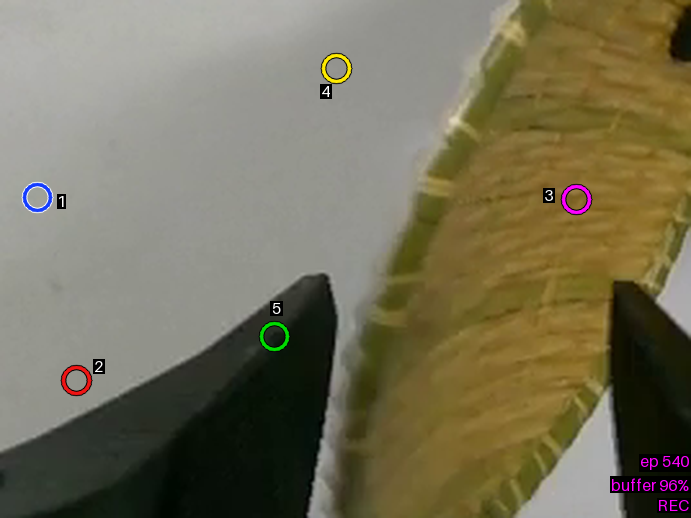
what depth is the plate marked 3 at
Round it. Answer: Around 10 inches
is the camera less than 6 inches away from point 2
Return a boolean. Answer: False
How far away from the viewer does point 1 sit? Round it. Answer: Around 16 inches
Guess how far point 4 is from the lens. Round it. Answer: Around 19 inches
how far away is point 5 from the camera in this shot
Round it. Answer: Around 5 inches
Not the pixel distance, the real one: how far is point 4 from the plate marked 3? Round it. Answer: Around 10 inches
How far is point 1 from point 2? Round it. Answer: Around 3 inches
